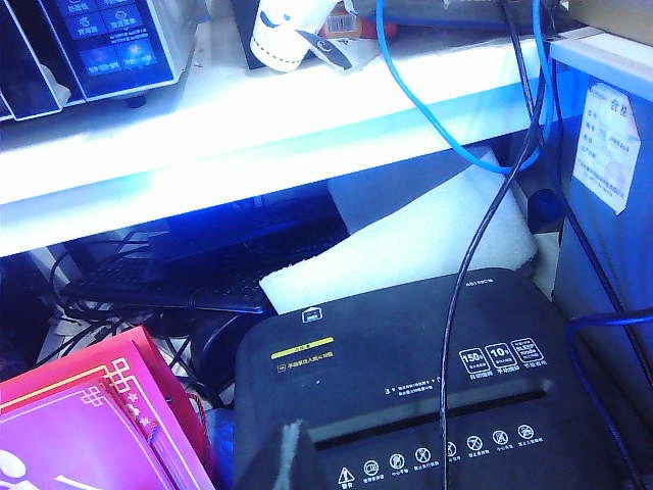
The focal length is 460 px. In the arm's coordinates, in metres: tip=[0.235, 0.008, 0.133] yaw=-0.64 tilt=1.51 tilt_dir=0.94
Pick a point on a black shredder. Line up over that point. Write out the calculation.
Black shredder: pixel (408, 388)
Spot straight below the gripper: below the picture
Offset right in the picture ≈ 0.024 m
Offset up in the picture ≈ 0.219 m
Picture right, in the arm's axes = (cos(yaw), sin(yaw)) = (cos(-0.64), sin(-0.64)) = (0.802, -0.597)
Picture up, in the arm's axes = (-sin(yaw), cos(yaw)) = (0.597, 0.802)
Move = offset right · picture right + offset up · picture up = 0.024 · (0.802, -0.597) + 0.219 · (0.597, 0.802) = (0.150, 0.161) m
Goal = tip + move = (0.235, 0.008) + (0.150, 0.161) = (0.385, 0.169) m
Distance to move = √(0.150² + 0.161²) = 0.220 m
Already lined up (within 0.02 m)? 0.220 ≥ 0.02, so no
